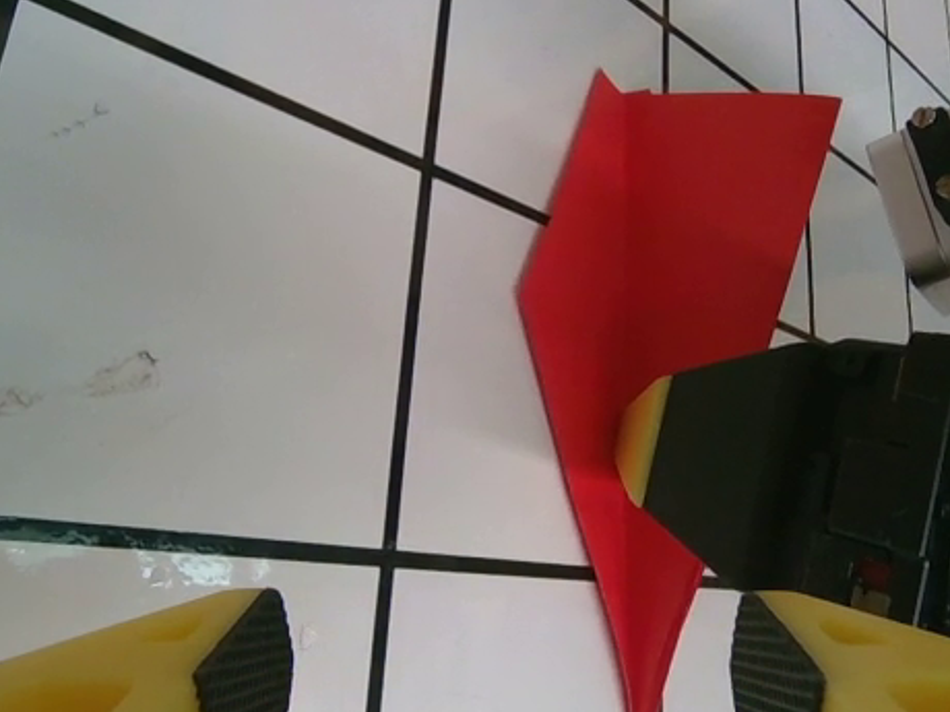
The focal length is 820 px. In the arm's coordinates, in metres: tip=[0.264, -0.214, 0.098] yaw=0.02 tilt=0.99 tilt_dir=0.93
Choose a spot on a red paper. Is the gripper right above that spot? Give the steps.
Red paper: pixel (666, 248)
Where the gripper would land: (192, 593)
Offset right in the image ~ 0.130 m
Offset up in the image ~ 0.098 m
Image right, in the arm's axes = (cos(yaw), sin(yaw)) = (cos(0.02), sin(0.02)) = (1.000, 0.020)
Image up, in the arm's axes = (-sin(yaw), cos(yaw)) = (-0.020, 1.000)
Move = offset right * image right + offset up * image up = 0.130 * (1.000, 0.020) + 0.098 * (-0.020, 1.000) = (0.128, 0.101) m
Target = tip + move = (0.264, -0.214) + (0.128, 0.101) = (0.392, -0.113) m
Distance to move = sqrt(0.128**2 + 0.101**2) = 0.163 m
Lined up (within 0.02 m)? 0.163 >= 0.02, so no
